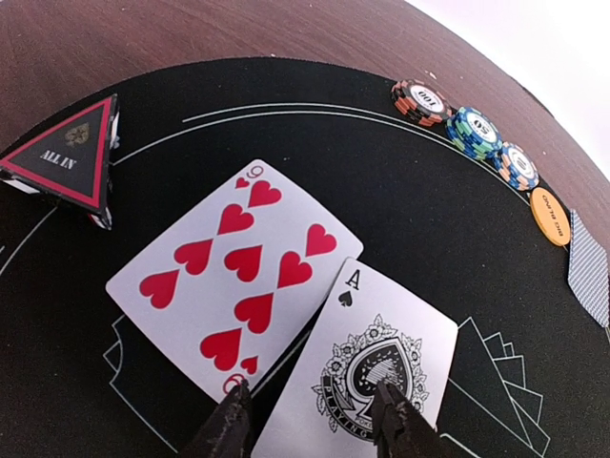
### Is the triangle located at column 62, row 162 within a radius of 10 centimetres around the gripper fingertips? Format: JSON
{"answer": false}

